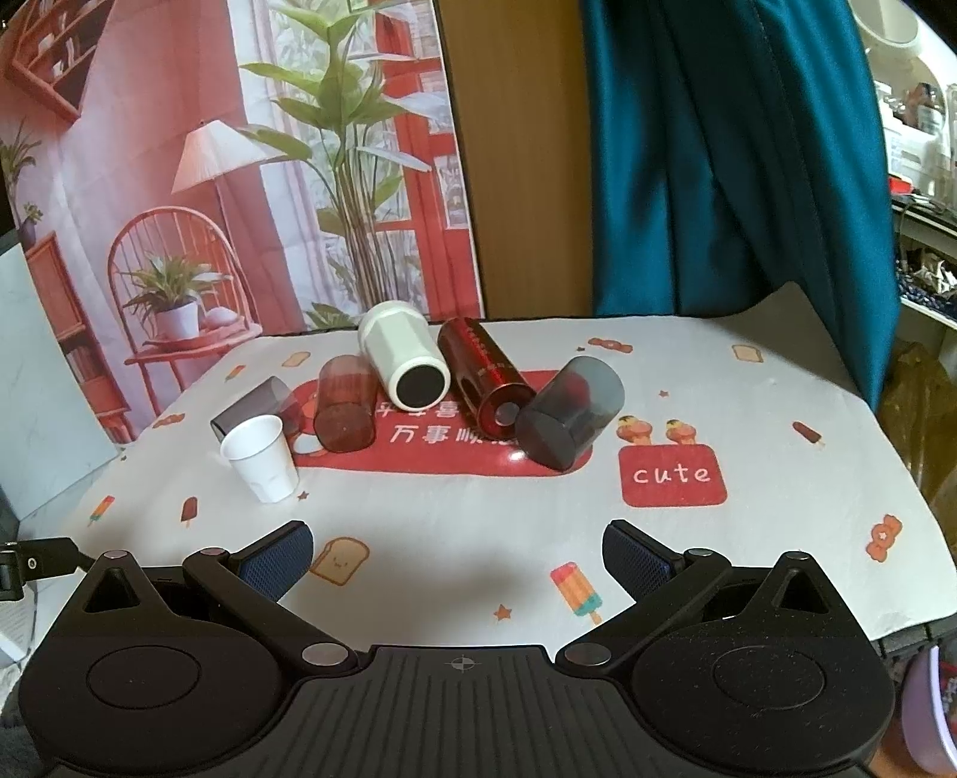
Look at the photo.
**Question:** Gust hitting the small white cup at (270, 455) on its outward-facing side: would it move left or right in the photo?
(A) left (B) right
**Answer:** B

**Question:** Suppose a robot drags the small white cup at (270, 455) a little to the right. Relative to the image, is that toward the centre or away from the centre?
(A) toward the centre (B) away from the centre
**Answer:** A

